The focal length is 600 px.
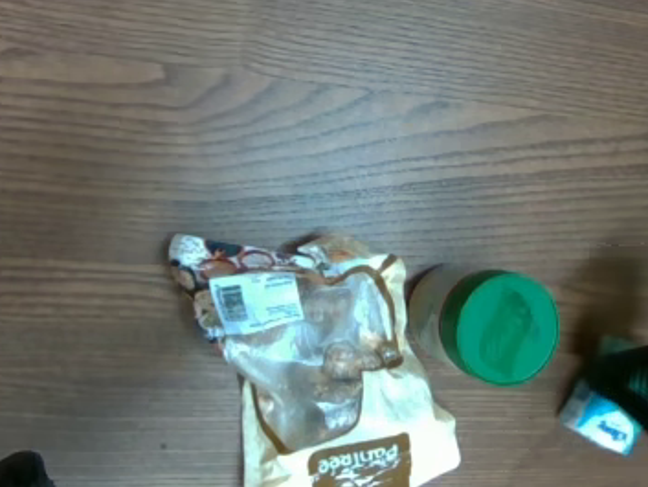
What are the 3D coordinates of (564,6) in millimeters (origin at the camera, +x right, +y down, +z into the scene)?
(172, -169, 427)

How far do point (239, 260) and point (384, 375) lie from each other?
0.382ft

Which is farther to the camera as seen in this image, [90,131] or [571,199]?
[571,199]

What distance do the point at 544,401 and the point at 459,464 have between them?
80mm

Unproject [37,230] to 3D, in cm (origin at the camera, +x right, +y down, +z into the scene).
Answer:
(-17.1, -0.7, 36.5)

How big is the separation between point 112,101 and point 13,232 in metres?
0.097

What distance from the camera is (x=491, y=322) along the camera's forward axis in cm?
33.3

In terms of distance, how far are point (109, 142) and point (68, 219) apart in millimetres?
52

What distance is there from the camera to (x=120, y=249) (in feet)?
1.228

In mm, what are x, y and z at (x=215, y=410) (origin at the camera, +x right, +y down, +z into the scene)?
(-70, 109, 388)

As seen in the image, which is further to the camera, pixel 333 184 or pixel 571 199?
pixel 571 199

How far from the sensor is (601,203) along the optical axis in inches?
17.20

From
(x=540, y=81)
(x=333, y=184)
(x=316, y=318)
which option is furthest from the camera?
(x=540, y=81)

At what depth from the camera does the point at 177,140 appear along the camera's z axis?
0.379m

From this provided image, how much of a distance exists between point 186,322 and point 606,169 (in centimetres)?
32.1

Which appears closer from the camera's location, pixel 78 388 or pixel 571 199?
pixel 78 388

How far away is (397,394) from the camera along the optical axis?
375mm

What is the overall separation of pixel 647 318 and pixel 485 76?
0.226 metres

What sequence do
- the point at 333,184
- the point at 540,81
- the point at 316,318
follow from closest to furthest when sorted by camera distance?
the point at 316,318 → the point at 333,184 → the point at 540,81

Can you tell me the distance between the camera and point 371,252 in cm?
39.8

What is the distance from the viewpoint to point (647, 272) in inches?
17.59

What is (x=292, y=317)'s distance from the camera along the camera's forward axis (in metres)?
0.353

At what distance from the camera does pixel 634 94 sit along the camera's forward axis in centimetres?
43.9
